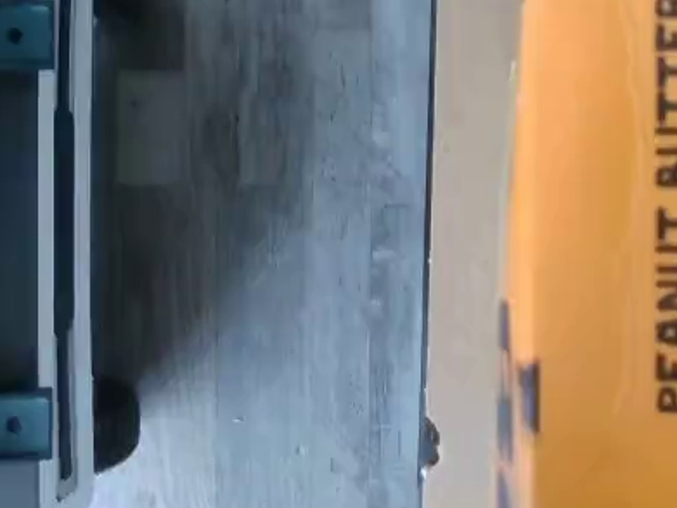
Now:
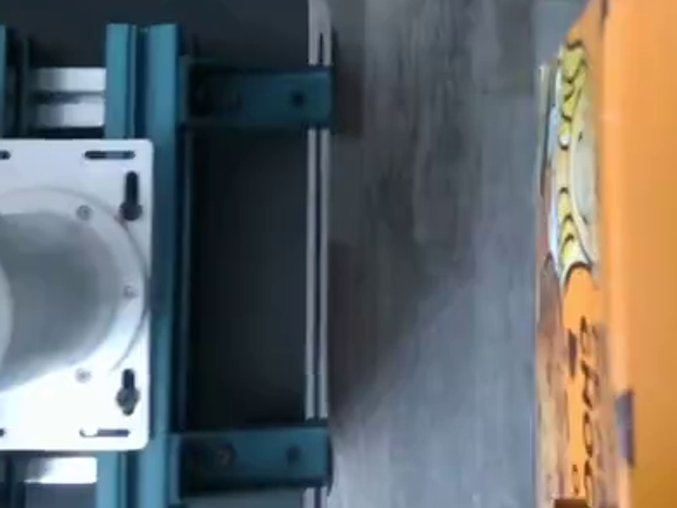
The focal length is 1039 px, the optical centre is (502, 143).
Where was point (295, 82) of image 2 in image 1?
[11, 16]
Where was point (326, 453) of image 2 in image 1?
[51, 421]
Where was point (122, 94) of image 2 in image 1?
out of view
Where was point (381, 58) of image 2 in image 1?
out of view
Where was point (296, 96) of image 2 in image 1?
[13, 32]
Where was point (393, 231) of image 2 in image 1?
[219, 173]
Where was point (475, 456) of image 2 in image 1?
[304, 408]
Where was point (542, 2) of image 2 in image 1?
out of view
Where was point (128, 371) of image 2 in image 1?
out of view
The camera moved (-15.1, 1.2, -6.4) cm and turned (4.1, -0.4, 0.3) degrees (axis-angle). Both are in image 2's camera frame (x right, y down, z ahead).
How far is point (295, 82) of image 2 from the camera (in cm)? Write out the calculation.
In image 1: (11, 16)
Lens distortion: small
With the camera's turn undone = (11, 16) rotated by (-4.1, 0.4, -0.3) degrees = (22, 94)
Parallax in x = 22 - 295 = -273 px
Pixels from centre = 22 - 502 = -480 px
Depth = (focal length * move right - pixels from centre * move ahead) / parallax = (1039 * (-15.1) - (-480) * (-6.4)) / (-273) = (-15688.9 - 3072) / (-273) = -18760.9 / (-273) = 68.7 cm
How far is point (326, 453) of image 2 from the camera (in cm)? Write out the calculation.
In image 1: (51, 421)
Lens distortion: small
With the camera's turn undone = (51, 421) rotated by (-4.1, 0.4, -0.3) degrees = (51, 504)
Parallax in x = 51 - 326 = -275 px
Pixels from centre = 51 - 502 = -451 px
Depth = (focal length * move right - pixels from centre * move ahead) / parallax = (1039 * (-15.1) - (-451) * (-6.4)) / (-275) = (-15688.9 - 2886.4) / (-275) = -18575.3 / (-275) = 67.5 cm
